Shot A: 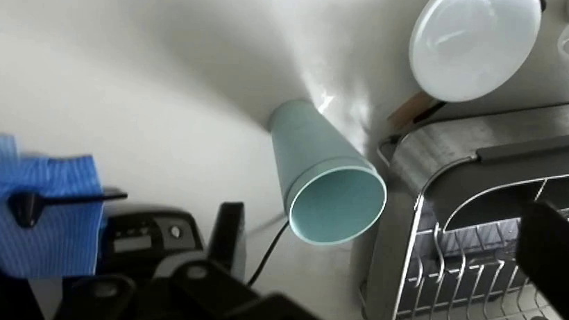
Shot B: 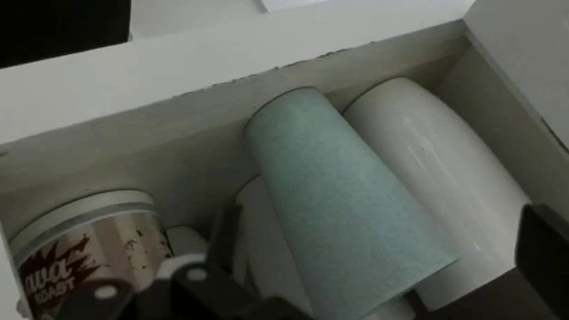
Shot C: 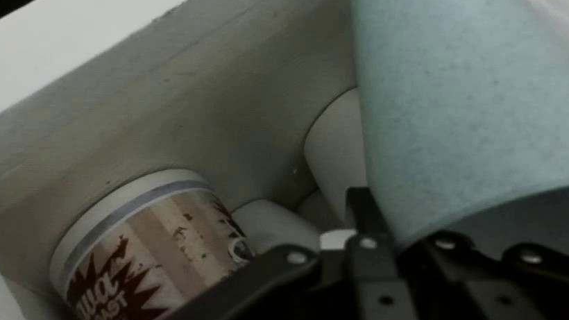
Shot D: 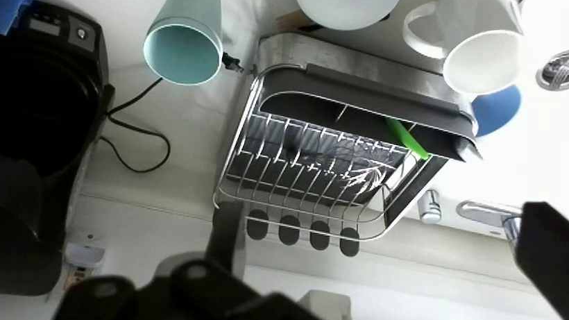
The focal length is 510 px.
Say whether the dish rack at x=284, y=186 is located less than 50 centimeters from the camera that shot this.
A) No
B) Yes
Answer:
A
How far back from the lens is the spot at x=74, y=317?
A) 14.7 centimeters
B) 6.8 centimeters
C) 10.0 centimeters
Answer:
C
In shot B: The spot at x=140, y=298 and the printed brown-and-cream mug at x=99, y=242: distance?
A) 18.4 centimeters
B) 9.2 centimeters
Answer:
A
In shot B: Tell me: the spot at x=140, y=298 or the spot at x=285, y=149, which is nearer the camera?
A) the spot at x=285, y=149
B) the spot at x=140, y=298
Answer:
B
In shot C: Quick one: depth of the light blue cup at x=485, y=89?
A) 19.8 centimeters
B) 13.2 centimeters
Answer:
B
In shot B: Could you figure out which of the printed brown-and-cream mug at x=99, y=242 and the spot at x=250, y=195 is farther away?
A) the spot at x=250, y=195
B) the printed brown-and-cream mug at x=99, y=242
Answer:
A
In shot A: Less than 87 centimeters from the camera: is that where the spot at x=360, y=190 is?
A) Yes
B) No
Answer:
A
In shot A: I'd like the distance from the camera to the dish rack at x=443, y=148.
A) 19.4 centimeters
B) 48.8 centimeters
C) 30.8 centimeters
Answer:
B
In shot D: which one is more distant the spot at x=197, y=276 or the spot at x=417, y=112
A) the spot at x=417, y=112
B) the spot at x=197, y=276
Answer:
A
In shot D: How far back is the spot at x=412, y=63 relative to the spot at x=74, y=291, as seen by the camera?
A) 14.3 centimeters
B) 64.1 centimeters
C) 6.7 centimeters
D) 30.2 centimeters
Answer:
B
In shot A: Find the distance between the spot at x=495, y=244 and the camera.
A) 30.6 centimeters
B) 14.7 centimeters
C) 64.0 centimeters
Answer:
C
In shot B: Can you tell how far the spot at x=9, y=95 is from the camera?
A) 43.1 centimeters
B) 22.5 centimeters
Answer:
B
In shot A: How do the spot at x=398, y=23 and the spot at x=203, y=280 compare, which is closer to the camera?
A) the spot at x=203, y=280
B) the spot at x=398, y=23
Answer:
A
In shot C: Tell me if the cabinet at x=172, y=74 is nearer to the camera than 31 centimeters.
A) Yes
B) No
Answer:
A
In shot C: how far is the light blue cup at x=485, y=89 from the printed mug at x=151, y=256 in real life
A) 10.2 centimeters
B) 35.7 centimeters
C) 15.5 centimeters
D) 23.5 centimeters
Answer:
C
